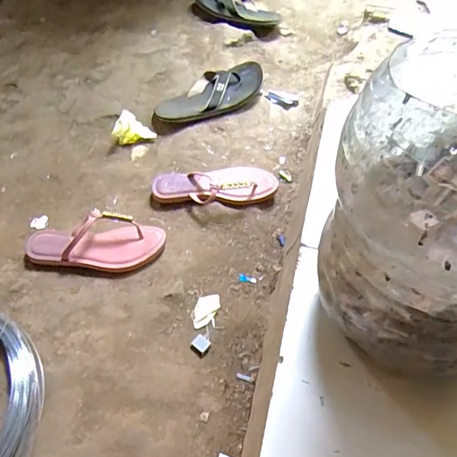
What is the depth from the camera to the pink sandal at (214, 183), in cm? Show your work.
Edge pixels: (152, 185), (279, 185)
Real span across the view ≈ 23.3 cm
Span in pixels = 279 − 152 = 127 px
Focal length ≈ 460 px
Distance from the camera = focal length × real span / span in pixels = 460 × 23.3 / 127 = 84.4 cm
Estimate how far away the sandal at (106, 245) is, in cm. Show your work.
Edge pixels: (31, 235), (163, 249)
Real span across the view ≈ 21.8 cm
Span in pixels = √((163 − 31)² + (249 − 235)²) = 133 px
Distance from the camera = focal length × real span / span in pixels = 460 × 21.8 / 133 = 75.4 cm
